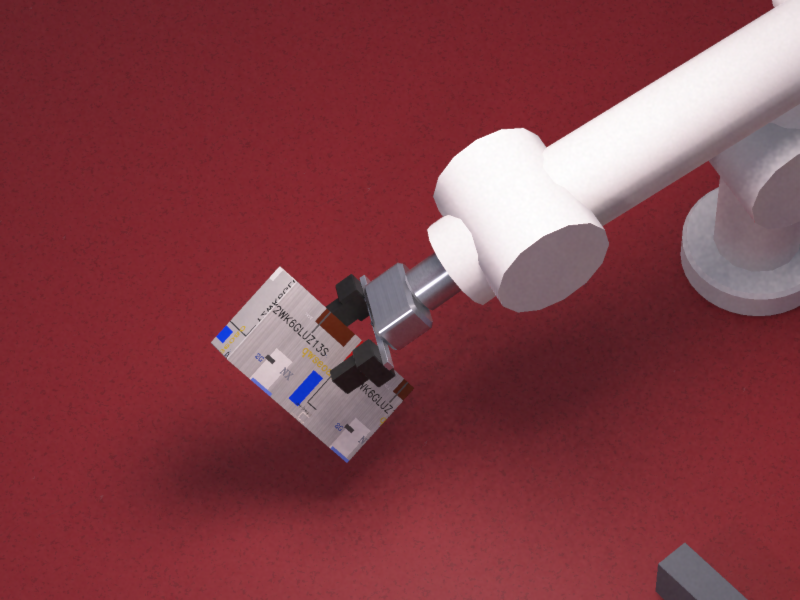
1. How far from the camera would you say the box @ x=302, y=363 is?
[1] 5.44m
[2] 2.56m
2
2. Tell me the distance between the camera and pixel x=581, y=219.
[1] 4.14m
[2] 2.46m
2
3. Can you tell how far pixel x=583, y=143 is from the camera?
[1] 3.72m
[2] 2.50m
[3] 5.54m
2
4. What depth does the camera see pixel x=169, y=159 at?
[1] 1.96m
[2] 1.33m
[3] 2.90m
[4] 0.90m
3
5. distance from camera to pixel x=361, y=390?
[1] 2.60m
[2] 3.83m
1
6. Tell me the distance between the camera and pixel x=763, y=0.
[1] 1.87m
[2] 3.01m
[3] 1.17m
2
7. Let me know the depth of pixel x=231, y=98.
[1] 1.35m
[2] 2.95m
2
8. Are the camera and pixel x=662, y=65 more than 6m apart?
[1] Yes
[2] No
2
